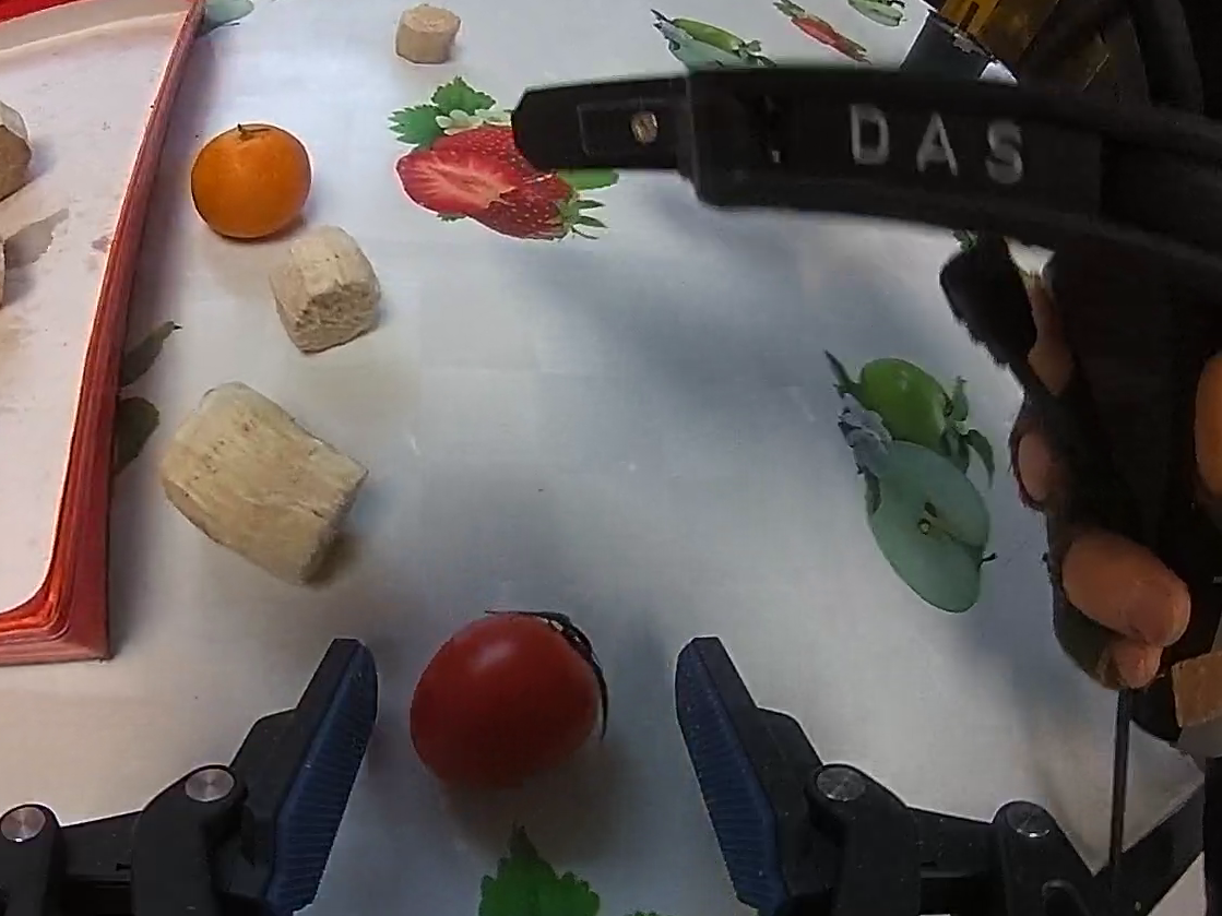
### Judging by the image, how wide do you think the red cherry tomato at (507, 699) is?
36 mm

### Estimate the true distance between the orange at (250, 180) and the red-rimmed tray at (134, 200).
32 mm

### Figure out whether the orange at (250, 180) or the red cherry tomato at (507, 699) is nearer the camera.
the red cherry tomato

